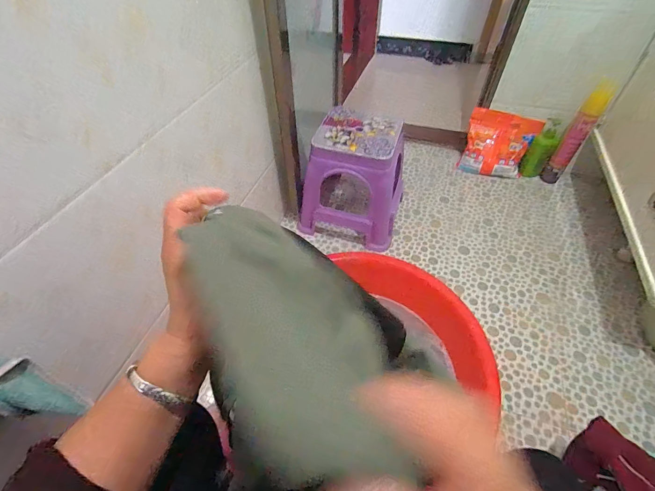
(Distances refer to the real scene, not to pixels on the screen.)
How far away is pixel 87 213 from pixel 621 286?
4.365ft

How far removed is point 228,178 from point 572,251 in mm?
1088

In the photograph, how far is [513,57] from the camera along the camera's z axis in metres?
1.109

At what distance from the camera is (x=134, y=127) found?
50.8cm

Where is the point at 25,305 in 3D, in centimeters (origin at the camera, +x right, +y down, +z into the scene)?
(-36.8, 7.3, 39.5)

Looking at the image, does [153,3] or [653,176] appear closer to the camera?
[153,3]

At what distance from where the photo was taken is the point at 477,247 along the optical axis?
3.618ft

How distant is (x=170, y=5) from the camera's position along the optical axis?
52.2 cm

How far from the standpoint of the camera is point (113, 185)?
0.499 meters

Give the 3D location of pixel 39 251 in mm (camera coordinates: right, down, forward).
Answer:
(-362, 7, 407)

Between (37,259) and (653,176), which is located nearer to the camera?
(37,259)

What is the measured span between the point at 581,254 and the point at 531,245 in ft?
0.461

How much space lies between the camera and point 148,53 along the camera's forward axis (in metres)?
0.503

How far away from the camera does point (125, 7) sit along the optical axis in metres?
0.449

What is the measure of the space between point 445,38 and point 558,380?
1902 millimetres

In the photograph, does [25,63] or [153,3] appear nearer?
[25,63]

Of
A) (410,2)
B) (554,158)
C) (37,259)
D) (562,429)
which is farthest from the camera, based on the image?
(410,2)

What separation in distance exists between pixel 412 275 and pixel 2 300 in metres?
0.748

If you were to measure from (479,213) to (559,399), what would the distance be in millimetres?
639

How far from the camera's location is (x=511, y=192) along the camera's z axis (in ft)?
4.125

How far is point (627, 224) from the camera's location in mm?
871

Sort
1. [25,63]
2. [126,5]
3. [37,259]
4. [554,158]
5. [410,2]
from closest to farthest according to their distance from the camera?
1. [25,63]
2. [37,259]
3. [126,5]
4. [554,158]
5. [410,2]

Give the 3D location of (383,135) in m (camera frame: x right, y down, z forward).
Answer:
(0.164, -0.321, 0.943)
